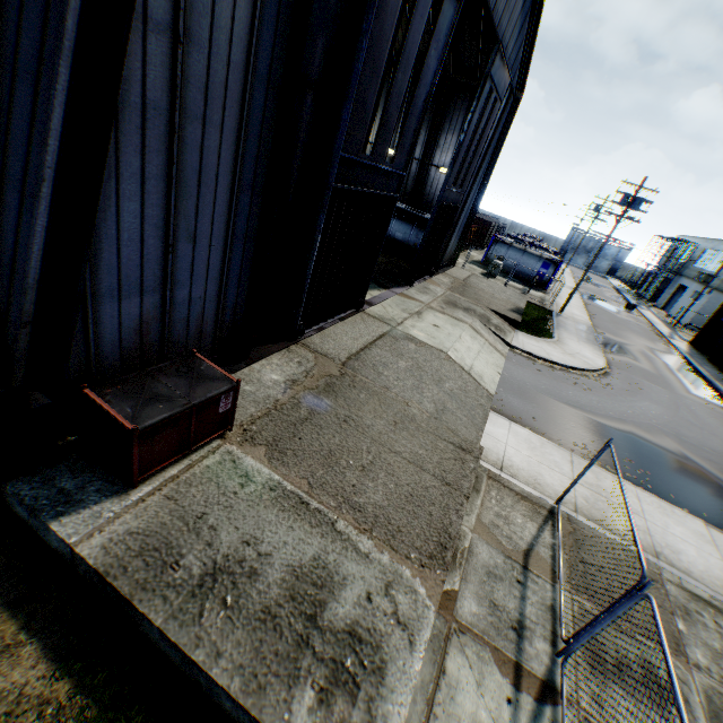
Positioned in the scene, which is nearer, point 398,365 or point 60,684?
point 60,684

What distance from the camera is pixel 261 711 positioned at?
3.85 meters

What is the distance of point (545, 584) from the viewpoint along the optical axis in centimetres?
686

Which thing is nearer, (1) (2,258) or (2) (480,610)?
(1) (2,258)

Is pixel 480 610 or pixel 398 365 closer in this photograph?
pixel 480 610

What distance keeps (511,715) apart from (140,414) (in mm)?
6630

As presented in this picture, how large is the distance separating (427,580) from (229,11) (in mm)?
8776

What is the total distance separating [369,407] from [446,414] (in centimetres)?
259

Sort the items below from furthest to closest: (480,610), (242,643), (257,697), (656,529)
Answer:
1. (656,529)
2. (480,610)
3. (242,643)
4. (257,697)

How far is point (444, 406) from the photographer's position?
10.6m

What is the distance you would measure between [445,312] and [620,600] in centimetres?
1393

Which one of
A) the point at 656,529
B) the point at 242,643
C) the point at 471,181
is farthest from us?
the point at 471,181

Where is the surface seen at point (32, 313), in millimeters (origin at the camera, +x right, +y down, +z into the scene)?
(-3907, -570, 4289)

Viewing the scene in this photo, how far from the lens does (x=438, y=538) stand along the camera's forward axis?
6398 mm

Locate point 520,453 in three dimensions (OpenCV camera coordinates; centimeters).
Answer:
(452, 262, 1029)

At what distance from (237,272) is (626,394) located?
1888 centimetres

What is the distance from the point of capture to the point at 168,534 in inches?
199

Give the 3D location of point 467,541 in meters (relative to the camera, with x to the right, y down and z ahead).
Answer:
(2.09, 3.56, 7.15)

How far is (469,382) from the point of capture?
42.2 ft

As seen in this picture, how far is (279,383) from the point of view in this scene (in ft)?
28.9

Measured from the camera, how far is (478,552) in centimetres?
700

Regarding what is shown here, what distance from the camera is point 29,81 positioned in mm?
3859

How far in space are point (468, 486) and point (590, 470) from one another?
5334 millimetres
